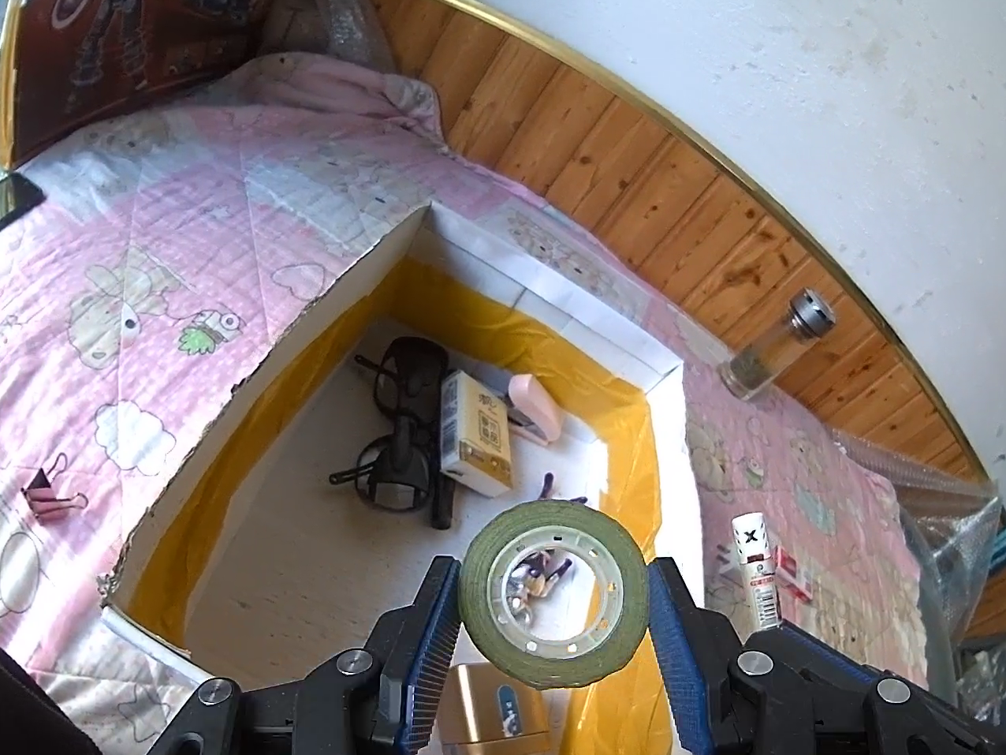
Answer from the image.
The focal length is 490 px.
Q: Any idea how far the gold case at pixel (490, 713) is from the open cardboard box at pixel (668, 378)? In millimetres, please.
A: 266 millimetres
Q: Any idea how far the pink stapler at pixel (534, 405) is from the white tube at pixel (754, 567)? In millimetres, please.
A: 252 millimetres
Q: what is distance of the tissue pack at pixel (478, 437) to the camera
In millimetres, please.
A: 319 millimetres
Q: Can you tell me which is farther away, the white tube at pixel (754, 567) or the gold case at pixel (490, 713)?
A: The gold case
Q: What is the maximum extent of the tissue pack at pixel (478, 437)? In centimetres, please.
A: 7.9 centimetres
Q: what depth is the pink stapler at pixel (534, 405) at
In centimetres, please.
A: 37.1 centimetres
